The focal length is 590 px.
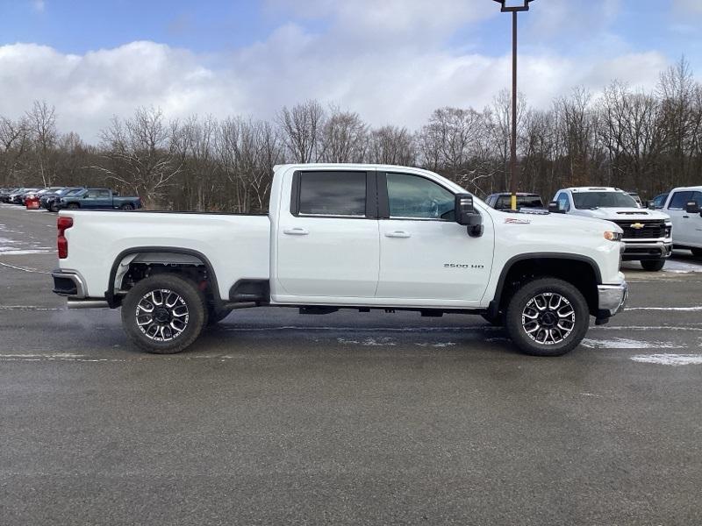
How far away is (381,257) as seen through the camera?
6297 mm

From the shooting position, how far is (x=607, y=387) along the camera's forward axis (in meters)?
5.43

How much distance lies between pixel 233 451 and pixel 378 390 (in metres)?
1.66

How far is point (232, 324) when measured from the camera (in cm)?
806

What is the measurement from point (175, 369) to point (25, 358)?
1.73 metres

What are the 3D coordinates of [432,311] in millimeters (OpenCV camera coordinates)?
(908, 545, 6602)

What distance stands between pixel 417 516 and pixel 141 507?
1522 millimetres

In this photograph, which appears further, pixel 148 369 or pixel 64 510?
pixel 148 369

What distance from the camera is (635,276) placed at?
44.6 feet

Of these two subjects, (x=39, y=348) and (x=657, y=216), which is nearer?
(x=39, y=348)

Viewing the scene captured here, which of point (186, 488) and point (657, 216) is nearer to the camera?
point (186, 488)

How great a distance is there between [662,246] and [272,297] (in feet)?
36.0

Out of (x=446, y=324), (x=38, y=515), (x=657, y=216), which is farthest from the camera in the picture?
(x=657, y=216)

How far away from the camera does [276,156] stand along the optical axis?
4691 centimetres

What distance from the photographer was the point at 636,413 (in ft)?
15.7

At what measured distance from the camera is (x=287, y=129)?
48.2 meters

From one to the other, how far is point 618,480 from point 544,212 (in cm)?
399

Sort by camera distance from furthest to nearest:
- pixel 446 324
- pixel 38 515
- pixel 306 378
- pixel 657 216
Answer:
pixel 657 216 → pixel 446 324 → pixel 306 378 → pixel 38 515

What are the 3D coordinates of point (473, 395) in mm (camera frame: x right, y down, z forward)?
(1076, 1169, 5188)

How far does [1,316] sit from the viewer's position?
8.48m

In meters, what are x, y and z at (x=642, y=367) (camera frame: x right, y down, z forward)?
(3.00, 1.08, 6.07)

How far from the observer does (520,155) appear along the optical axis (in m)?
53.1

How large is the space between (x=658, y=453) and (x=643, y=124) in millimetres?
51098
